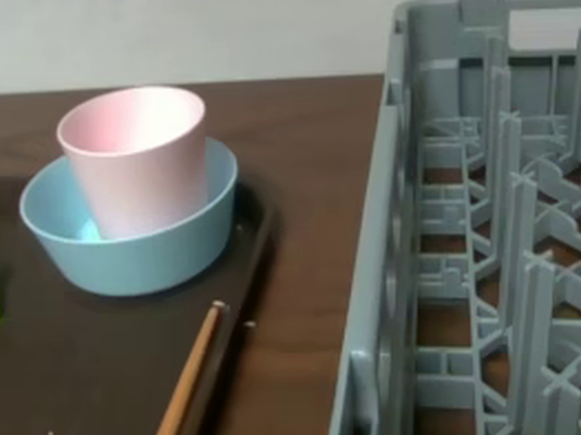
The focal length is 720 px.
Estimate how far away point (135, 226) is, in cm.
36.4
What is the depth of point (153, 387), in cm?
32.2
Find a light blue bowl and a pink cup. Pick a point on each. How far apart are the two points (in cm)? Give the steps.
Light blue bowl: at (131, 266), depth ≈ 36.0 cm
Pink cup: at (146, 111), depth ≈ 39.0 cm
Difference in the image plane ≈ 8.1 cm
Depth difference = 39.0 − 36.0 = 3.0 cm
Total distance = √(difference in the image plane² + depth difference²) = √(8.1² + 3.0²) = 8.6 cm
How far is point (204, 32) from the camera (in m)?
0.610
